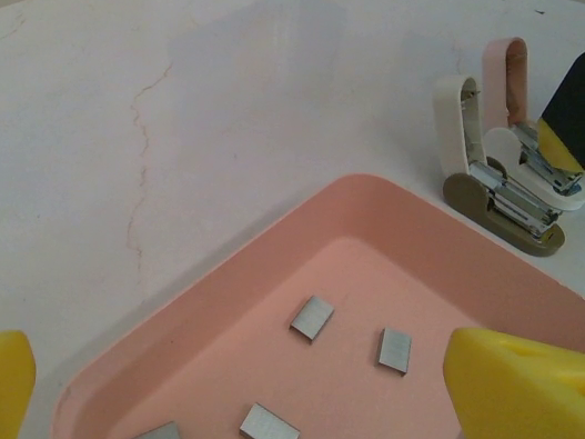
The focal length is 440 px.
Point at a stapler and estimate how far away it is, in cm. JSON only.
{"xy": [478, 189], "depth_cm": 24.5}
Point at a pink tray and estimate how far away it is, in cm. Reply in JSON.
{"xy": [394, 262], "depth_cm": 22.9}
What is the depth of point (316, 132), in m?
0.311
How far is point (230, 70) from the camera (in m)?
0.370
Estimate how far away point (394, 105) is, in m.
0.336
